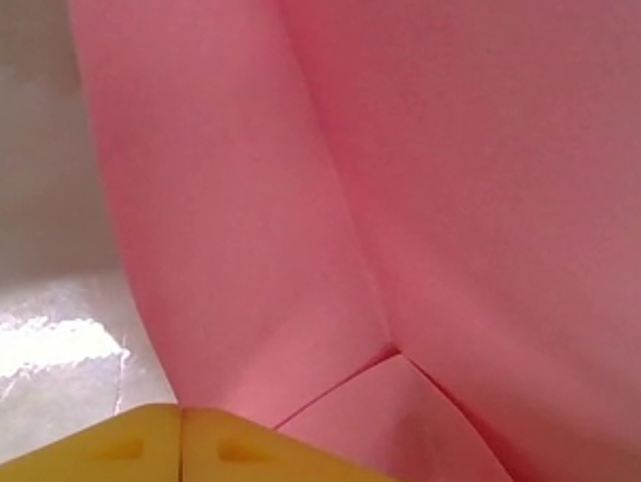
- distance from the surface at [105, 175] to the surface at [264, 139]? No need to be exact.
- about 22 mm
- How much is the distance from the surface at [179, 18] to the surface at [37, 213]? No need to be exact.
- about 32 mm
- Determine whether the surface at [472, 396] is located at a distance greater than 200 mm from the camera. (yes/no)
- no
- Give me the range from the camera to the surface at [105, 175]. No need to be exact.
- about 108 mm
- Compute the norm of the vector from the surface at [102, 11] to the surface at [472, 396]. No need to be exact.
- about 79 mm
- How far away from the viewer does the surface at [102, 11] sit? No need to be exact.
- about 99 mm
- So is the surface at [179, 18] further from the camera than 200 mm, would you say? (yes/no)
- no
